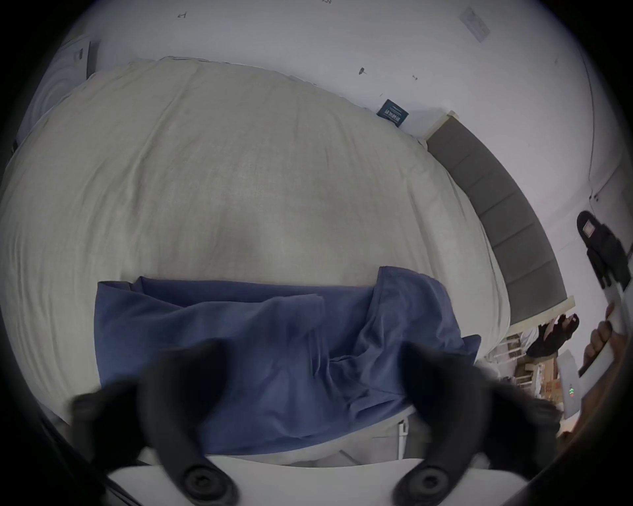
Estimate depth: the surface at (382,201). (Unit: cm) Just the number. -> 33.6
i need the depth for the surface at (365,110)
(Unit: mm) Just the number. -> 758
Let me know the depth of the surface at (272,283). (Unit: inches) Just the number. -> 7.0
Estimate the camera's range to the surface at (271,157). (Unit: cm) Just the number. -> 25.0
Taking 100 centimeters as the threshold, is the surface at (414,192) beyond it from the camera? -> no
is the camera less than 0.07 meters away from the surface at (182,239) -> no
